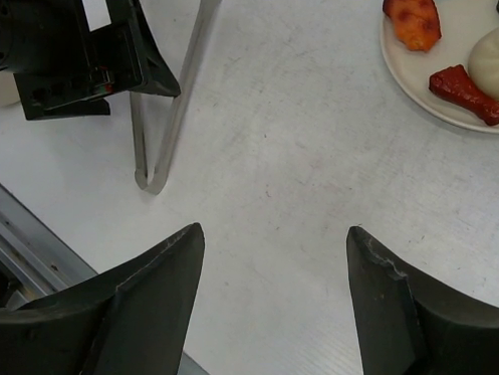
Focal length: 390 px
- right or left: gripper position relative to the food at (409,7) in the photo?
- left
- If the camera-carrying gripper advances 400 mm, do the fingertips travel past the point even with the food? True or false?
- true
